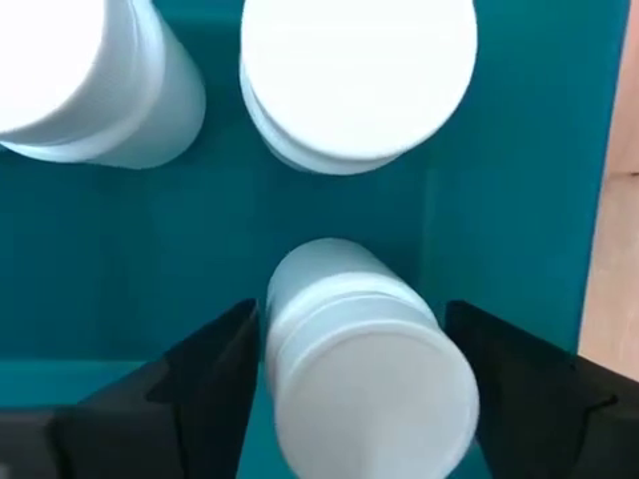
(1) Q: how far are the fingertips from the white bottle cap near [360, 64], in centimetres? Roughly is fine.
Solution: 7
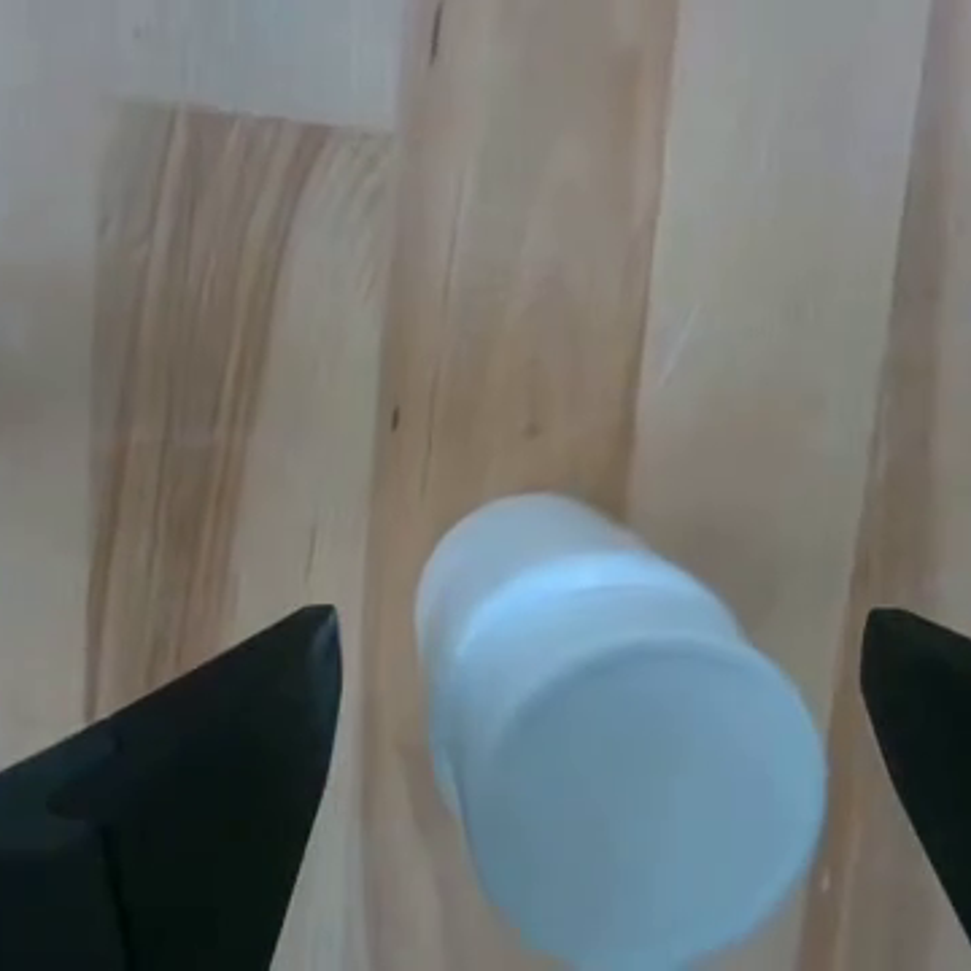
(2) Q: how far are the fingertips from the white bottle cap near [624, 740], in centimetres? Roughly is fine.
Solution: 3
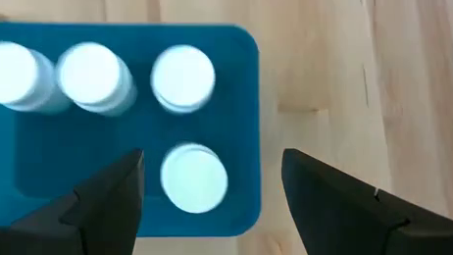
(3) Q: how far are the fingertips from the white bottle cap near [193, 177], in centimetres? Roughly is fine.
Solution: 7
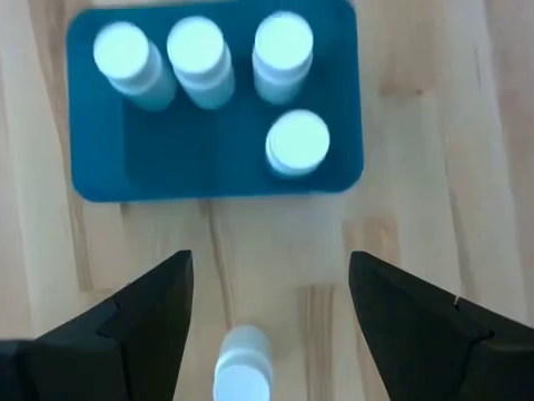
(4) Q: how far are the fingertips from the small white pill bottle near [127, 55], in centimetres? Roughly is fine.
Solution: 18
